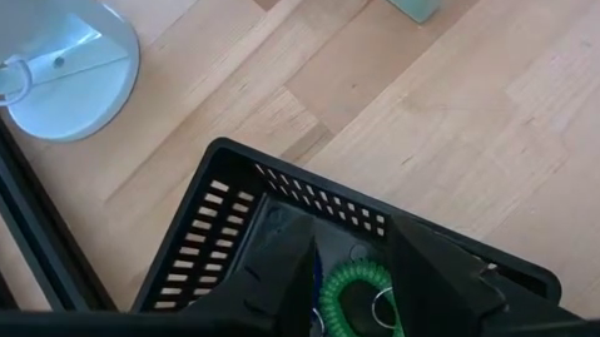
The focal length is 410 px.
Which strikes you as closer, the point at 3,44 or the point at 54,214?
the point at 3,44

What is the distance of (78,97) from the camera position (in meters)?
0.274

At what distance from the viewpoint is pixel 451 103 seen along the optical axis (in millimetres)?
220

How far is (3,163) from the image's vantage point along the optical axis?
267mm

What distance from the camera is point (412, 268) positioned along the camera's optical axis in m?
0.085

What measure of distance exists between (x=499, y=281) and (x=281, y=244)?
0.041 meters

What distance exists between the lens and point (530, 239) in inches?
7.70

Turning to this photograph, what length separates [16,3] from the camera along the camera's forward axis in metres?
0.198

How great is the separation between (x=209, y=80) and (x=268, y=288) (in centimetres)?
21.7

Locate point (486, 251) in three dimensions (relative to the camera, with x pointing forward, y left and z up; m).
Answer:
(0.151, -0.071, -0.031)

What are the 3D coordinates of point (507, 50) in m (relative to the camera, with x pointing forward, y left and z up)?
(0.217, -0.115, 0.065)

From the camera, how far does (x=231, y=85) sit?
257mm

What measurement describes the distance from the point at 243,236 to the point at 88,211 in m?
0.112

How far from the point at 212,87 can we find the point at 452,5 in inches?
6.06

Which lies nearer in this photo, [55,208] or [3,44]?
[3,44]

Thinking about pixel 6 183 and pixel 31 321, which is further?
pixel 6 183

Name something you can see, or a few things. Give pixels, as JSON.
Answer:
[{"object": "small metal ring", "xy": [385, 308]}, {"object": "green coiled band", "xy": [358, 321]}, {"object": "black mesh tray", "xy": [223, 202]}]

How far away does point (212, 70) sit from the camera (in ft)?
0.863
